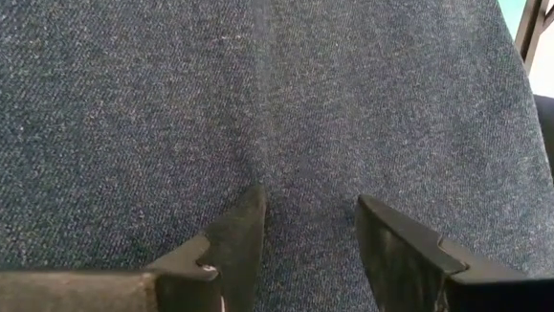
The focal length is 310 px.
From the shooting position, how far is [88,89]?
92 mm

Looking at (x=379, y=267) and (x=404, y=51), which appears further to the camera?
(x=404, y=51)

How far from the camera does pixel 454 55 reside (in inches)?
5.76

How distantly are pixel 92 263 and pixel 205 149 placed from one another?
0.046m

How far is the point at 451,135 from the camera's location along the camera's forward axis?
0.452ft

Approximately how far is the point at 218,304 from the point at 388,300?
0.045 m

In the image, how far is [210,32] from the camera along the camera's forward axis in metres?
0.107

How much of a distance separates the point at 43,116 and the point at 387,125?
0.120 metres

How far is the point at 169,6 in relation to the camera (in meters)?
0.103

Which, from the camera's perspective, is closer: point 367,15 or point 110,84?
point 110,84

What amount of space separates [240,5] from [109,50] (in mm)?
48

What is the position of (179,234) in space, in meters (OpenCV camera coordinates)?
(-0.030, 0.024, 0.095)

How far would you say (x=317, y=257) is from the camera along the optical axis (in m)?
0.110

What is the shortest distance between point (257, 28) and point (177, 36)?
0.096ft

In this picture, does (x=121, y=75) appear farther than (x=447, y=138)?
No

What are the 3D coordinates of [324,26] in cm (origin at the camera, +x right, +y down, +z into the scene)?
(1.9, -5.3, 12.5)

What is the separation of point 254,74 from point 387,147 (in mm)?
61

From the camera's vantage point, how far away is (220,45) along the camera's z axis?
0.351 feet

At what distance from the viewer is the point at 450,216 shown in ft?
0.426

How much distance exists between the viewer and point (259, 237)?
0.095 metres

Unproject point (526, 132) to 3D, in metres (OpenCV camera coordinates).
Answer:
(0.121, -0.011, 0.151)
